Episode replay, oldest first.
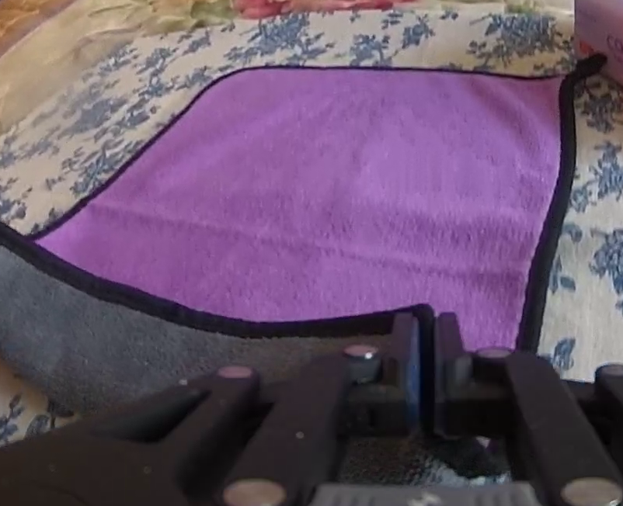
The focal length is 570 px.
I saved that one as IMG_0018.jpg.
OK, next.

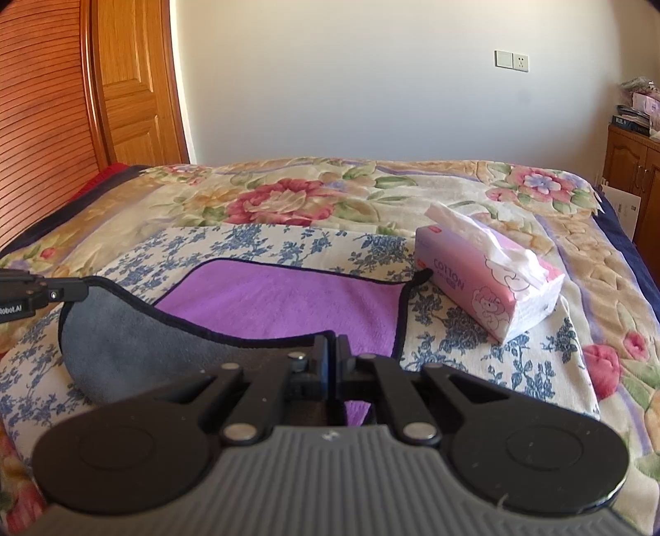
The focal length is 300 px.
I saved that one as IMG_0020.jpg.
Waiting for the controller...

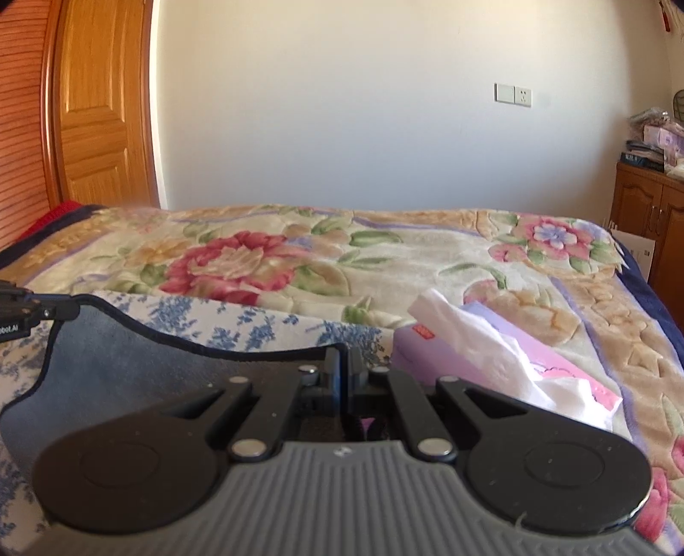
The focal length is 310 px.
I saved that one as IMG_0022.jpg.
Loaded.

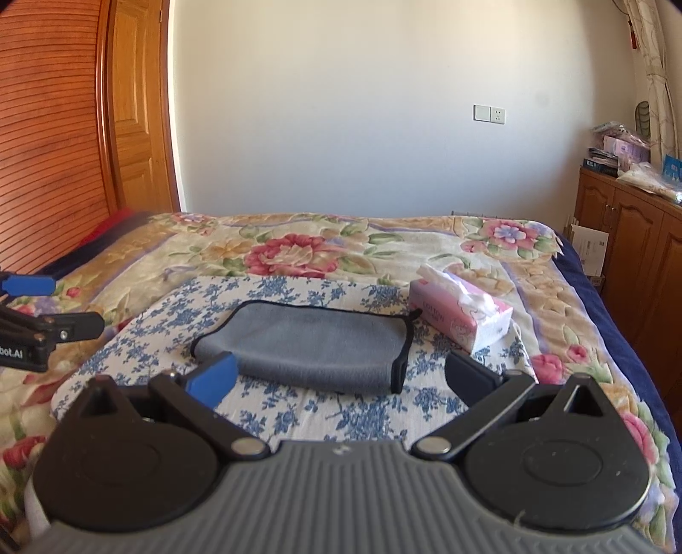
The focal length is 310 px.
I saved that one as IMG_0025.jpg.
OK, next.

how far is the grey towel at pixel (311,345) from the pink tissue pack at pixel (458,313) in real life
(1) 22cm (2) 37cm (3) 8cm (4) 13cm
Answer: (1) 22cm
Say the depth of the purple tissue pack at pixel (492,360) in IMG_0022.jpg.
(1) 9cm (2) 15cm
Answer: (2) 15cm
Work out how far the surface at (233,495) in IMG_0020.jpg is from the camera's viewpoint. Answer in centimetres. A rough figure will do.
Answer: 4cm
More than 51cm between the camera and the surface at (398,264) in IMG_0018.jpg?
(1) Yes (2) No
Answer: (2) No
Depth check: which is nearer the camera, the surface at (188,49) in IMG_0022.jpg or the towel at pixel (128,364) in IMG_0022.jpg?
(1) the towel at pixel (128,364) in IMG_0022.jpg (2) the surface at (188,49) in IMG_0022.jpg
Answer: (1) the towel at pixel (128,364) in IMG_0022.jpg
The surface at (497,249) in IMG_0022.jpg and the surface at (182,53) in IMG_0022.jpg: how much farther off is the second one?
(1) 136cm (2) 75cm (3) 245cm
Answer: (2) 75cm
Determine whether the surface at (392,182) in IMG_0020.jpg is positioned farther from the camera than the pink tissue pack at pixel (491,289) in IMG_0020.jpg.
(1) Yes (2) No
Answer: (1) Yes
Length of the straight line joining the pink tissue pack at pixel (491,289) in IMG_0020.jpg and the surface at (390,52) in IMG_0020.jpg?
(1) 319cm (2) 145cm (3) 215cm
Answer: (2) 145cm
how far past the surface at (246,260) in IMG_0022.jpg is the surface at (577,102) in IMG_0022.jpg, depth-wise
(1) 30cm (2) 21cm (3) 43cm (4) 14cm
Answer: (3) 43cm
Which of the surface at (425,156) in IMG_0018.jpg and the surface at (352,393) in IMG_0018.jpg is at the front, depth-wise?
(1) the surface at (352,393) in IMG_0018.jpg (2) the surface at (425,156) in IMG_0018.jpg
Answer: (1) the surface at (352,393) in IMG_0018.jpg
